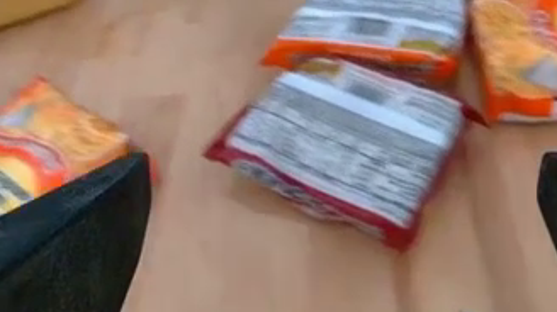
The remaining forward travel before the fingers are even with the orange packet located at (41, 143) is twenty-two centimetres.
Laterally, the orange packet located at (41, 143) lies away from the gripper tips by seventeen centimetres left.
